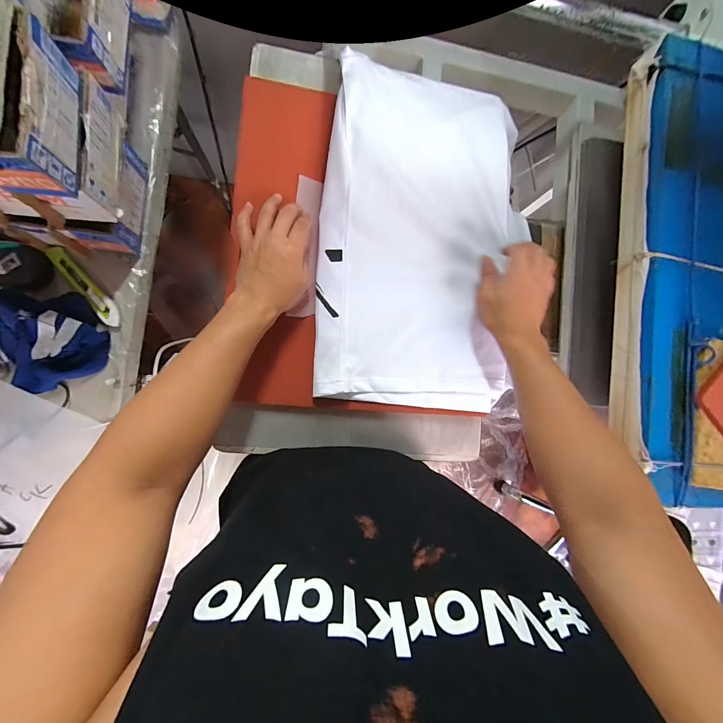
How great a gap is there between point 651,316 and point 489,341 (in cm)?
18.9

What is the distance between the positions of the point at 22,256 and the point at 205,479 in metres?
0.523

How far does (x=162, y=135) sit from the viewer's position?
0.551 m

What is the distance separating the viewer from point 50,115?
1.076 ft

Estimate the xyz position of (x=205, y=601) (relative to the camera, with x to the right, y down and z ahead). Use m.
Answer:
(-0.087, 0.134, 0.172)

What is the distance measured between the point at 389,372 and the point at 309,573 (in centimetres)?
29.1

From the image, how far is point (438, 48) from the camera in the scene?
605 mm

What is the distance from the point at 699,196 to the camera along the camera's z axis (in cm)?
40.1

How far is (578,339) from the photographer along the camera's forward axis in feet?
1.686

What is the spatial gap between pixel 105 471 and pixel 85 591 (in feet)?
0.265

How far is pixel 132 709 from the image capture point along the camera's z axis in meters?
0.125

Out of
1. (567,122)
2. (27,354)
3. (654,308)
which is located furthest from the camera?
(567,122)

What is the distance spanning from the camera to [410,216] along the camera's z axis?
45.8 centimetres

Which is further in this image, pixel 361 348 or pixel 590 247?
pixel 590 247

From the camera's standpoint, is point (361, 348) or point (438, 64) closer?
point (361, 348)

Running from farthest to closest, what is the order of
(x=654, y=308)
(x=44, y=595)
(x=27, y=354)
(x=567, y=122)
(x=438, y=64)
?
(x=567, y=122)
(x=438, y=64)
(x=27, y=354)
(x=654, y=308)
(x=44, y=595)

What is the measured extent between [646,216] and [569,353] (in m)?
0.213

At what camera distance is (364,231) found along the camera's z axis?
0.448 meters

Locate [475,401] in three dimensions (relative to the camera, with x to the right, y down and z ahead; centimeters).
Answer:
(17.5, 6.1, 47.4)

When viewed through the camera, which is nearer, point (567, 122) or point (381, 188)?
point (381, 188)

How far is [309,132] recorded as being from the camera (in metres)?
0.451

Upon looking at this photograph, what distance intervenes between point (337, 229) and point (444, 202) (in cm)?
16.8

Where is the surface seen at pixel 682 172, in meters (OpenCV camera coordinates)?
(0.415, -0.244, 0.398)
